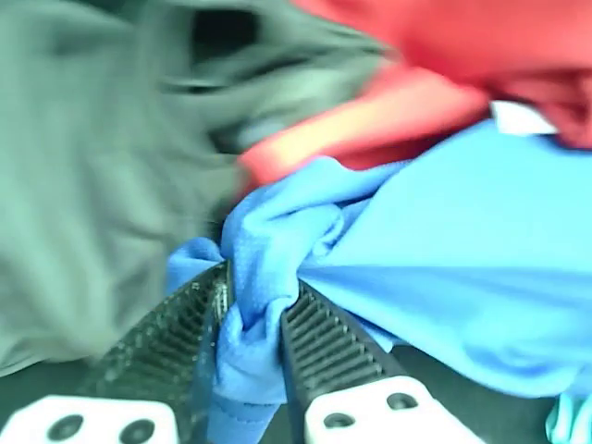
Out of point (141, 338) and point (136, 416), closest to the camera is point (136, 416).
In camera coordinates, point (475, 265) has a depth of 0.135 metres.
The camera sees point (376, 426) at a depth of 0.072 metres.
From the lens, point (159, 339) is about 0.094 metres away.
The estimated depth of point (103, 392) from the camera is 0.079 metres.
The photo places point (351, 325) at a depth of 0.103 metres.
